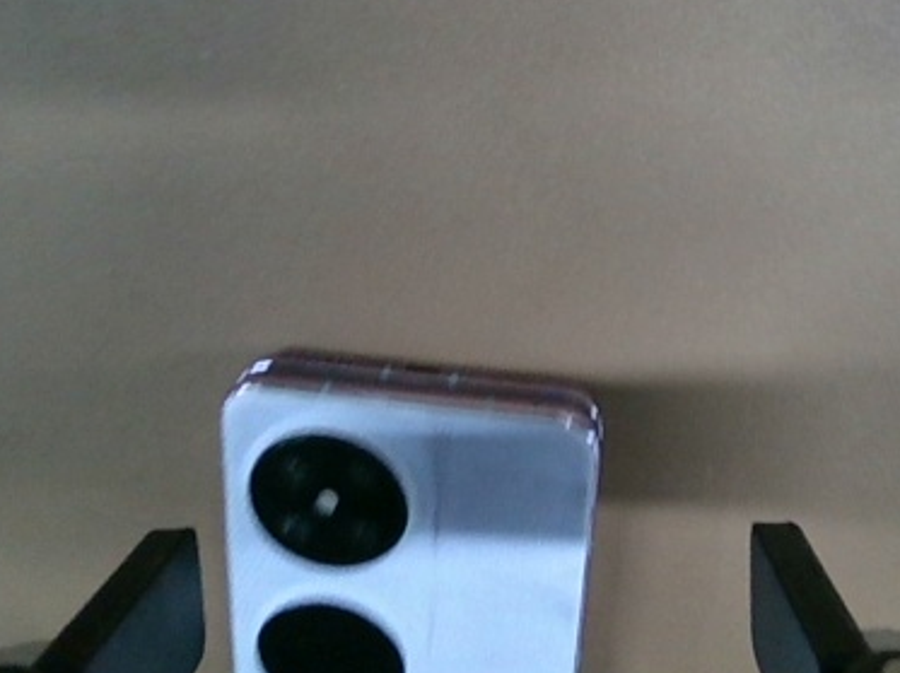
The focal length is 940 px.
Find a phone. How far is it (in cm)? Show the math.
Location: (413, 500)
Opposite edges: (227, 536), (588, 571)
Span in the image = √((588 − 227)² + (571 − 536)²) = 363 px
Actual span ≈ 7.2 cm
Depth = focal length × actual span / span in the image = 940 × 7.2 / 363 = 18.6 cm
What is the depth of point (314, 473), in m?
0.179
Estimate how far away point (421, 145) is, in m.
0.178
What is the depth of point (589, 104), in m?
0.172
